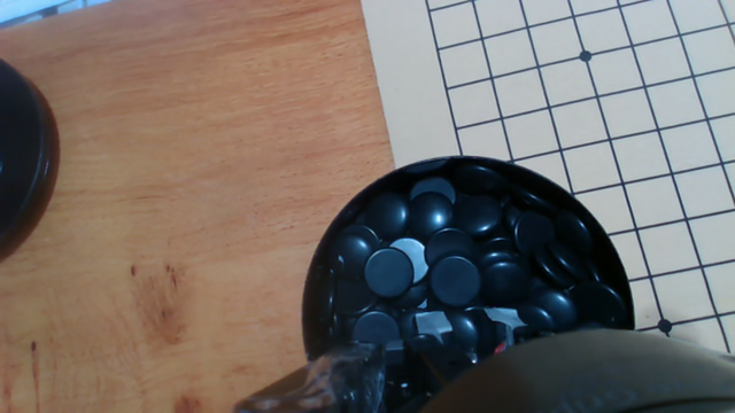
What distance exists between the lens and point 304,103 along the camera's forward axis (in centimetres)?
28.1

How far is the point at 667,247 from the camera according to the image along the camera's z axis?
245 millimetres

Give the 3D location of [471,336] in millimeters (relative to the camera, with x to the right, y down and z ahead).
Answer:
(39, 52, 213)

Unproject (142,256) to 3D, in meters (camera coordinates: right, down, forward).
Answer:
(-0.123, 0.025, 0.277)

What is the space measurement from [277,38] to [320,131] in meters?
0.061

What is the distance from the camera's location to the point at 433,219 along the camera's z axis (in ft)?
0.736

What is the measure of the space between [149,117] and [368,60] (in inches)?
4.94

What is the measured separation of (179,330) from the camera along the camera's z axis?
267 millimetres

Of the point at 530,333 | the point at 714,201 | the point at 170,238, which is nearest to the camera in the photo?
the point at 530,333

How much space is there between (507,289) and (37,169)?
25.0cm

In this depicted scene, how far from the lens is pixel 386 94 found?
276 mm

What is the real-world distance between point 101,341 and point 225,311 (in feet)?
0.223

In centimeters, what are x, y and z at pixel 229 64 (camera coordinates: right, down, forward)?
(-8.1, -8.1, 29.1)

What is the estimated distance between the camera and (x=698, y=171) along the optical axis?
24.9cm

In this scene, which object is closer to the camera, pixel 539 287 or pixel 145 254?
pixel 539 287

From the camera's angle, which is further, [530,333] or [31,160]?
[31,160]

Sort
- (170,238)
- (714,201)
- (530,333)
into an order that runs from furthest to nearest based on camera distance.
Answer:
(170,238) > (714,201) > (530,333)

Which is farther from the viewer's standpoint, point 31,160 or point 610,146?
point 31,160

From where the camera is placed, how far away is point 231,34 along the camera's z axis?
29.4cm

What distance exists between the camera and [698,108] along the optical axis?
0.834 feet

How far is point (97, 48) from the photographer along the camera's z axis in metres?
0.303

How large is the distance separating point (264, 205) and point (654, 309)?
195mm

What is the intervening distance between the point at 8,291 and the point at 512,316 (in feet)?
0.869
